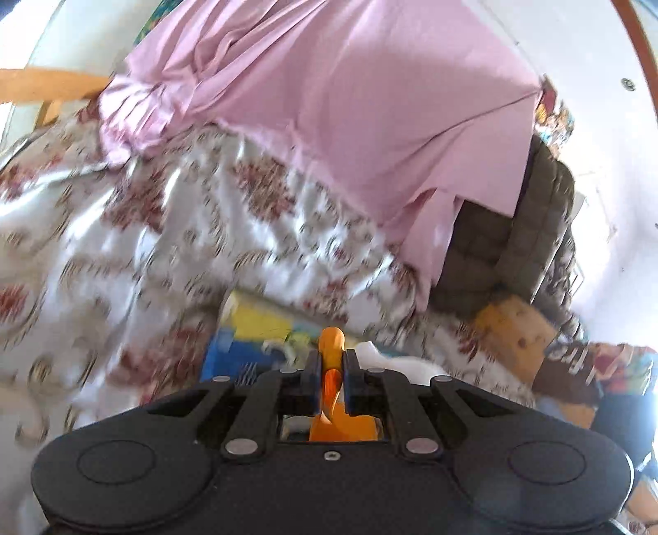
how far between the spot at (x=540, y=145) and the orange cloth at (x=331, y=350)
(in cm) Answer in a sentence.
The estimated distance from the orange cloth at (x=331, y=350) to the spot at (x=540, y=145) is 100.8 centimeters.
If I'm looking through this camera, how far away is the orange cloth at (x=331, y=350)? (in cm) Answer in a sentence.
In camera coordinates, the orange cloth at (x=331, y=350) has a depth of 14.5 centimeters.
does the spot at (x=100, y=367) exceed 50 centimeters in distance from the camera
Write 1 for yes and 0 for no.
0
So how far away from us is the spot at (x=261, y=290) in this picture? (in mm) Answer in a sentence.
The camera is separated from the spot at (x=261, y=290) by 467 millimeters.
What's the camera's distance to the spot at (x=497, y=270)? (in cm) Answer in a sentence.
The spot at (x=497, y=270) sits 74.2 centimeters from the camera.
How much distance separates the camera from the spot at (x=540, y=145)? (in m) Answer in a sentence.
The camera is separated from the spot at (x=540, y=145) by 0.742 meters.
